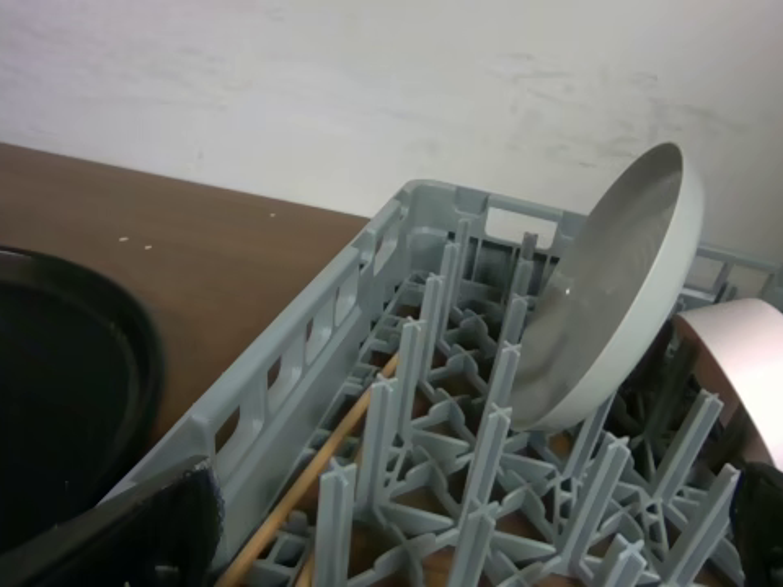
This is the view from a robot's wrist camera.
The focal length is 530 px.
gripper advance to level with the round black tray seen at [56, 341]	23.2 cm
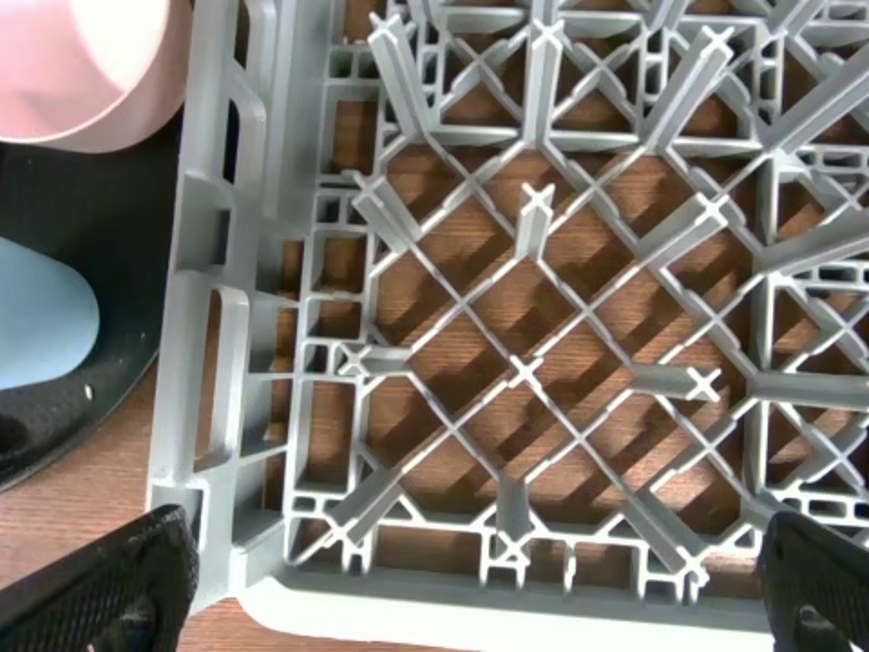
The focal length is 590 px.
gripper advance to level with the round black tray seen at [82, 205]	21.3 cm
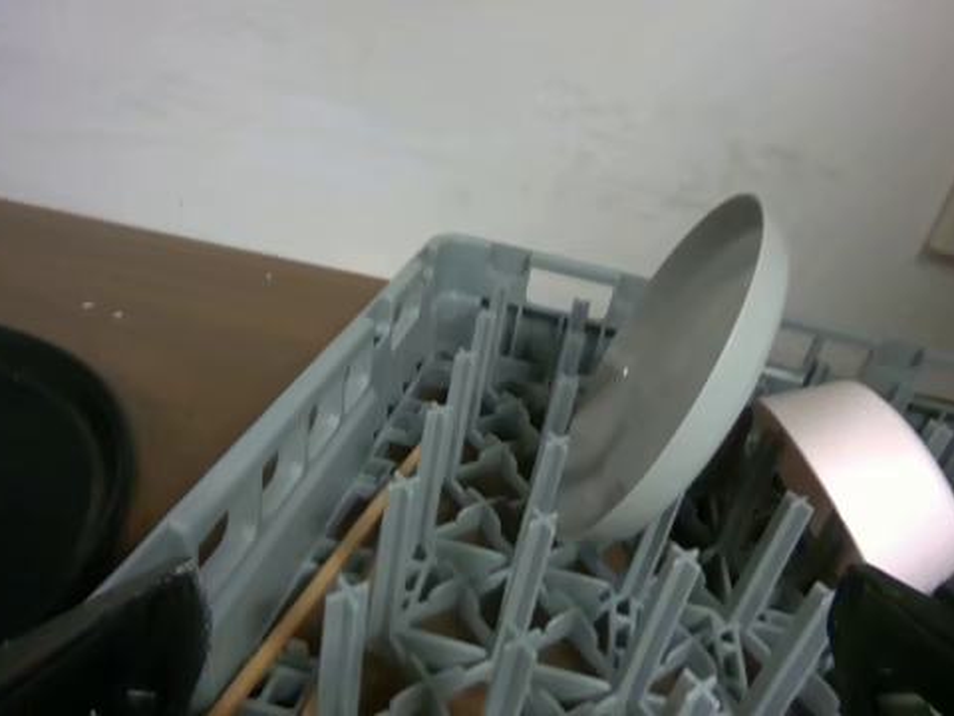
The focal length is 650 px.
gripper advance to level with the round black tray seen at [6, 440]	22.2 cm
